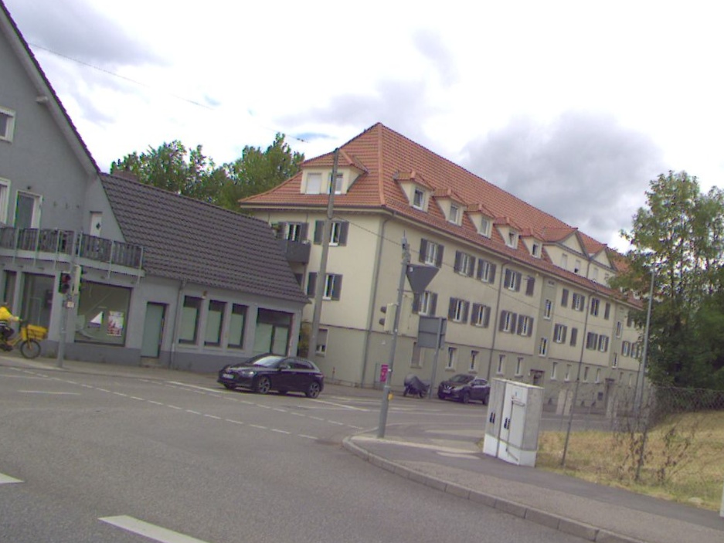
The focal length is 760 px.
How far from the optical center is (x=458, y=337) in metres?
48.1

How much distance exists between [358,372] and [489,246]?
13892 mm

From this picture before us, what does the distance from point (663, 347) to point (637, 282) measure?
323 cm

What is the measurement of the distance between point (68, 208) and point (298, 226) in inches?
576

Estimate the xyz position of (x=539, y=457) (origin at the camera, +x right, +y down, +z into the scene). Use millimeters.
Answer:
(3448, 3460, 14248)

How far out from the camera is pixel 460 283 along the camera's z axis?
47.9m

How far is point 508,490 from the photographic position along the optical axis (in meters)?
9.12

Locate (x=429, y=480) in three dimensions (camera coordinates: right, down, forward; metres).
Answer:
(0.88, 2.59, 9.66)

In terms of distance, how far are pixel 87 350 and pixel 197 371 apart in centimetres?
494

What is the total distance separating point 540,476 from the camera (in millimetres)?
10922

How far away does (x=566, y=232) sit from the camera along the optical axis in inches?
2440

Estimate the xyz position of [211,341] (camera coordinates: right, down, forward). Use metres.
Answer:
(-6.24, 2.95, 33.47)

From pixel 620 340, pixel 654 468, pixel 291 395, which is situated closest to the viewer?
pixel 654 468

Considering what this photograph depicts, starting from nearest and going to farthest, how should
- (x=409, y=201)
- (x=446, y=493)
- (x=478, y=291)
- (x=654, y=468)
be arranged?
(x=446, y=493) < (x=654, y=468) < (x=409, y=201) < (x=478, y=291)

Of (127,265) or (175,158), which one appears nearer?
(127,265)

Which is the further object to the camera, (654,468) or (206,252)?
(206,252)

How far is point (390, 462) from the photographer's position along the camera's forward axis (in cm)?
1104

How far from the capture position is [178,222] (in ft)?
113

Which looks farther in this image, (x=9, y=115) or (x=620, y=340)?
(x=620, y=340)

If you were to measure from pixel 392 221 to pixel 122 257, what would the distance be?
15.4 m

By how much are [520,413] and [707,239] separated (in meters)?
24.5

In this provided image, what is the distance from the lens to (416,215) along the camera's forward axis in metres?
43.6

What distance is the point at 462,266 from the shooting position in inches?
1899
